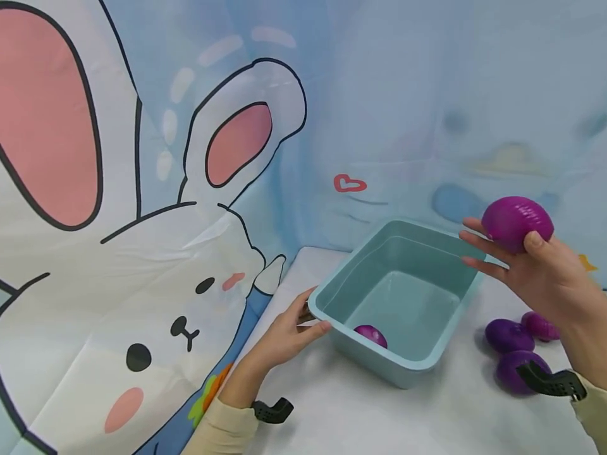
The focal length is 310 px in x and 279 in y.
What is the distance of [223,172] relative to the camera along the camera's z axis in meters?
0.52

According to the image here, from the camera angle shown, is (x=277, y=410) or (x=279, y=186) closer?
(x=277, y=410)

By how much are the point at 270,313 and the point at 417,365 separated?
40.3cm

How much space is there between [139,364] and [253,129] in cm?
43.1

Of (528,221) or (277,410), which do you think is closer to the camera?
(528,221)

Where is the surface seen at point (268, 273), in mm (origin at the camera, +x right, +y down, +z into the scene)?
(-86, 125, 758)

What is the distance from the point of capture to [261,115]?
55.3 centimetres

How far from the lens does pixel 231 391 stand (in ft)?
1.54

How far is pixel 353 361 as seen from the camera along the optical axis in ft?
2.01

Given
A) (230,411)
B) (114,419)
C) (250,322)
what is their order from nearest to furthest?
1. (114,419)
2. (230,411)
3. (250,322)

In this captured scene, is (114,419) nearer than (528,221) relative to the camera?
No

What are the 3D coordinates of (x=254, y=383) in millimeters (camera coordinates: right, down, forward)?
(-75, 267, 480)

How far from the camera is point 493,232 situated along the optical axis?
0.35 m

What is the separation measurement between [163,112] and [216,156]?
0.11 meters

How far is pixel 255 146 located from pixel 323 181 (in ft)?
0.58

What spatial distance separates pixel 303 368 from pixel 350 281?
0.21 metres

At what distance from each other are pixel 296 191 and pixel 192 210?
300 mm

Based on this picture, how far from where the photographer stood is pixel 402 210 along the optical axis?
659 millimetres

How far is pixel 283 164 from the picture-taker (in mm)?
661

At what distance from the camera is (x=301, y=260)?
2.841 ft

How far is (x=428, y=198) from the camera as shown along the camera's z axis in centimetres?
62.1

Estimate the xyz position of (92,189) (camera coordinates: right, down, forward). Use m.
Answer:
(-0.220, -0.044, 0.333)

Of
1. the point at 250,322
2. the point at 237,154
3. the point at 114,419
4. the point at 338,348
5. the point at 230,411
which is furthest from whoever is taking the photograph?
the point at 250,322
